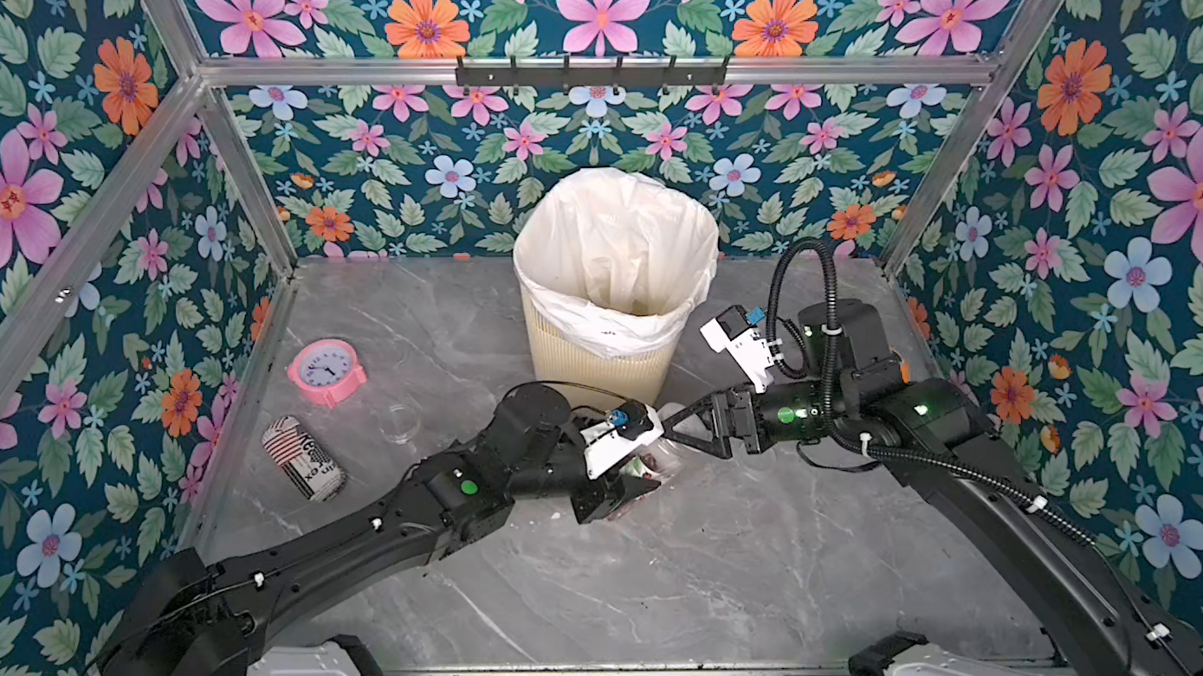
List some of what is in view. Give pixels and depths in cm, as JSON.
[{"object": "pink alarm clock", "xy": [325, 371], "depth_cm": 103.2}, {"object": "black hook rail", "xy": [512, 74], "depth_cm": 93.7}, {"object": "striped flag pattern can", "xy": [295, 448], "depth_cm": 93.6}, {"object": "white plastic bin liner", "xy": [606, 261], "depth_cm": 97.2}]
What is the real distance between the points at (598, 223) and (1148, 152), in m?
0.67
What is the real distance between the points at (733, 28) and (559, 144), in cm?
31.8
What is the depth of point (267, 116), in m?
1.02
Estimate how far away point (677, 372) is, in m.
1.06
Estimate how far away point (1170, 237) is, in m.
0.71
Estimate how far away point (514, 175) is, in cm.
111.7
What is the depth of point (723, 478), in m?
0.95
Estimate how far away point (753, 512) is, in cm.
91.3
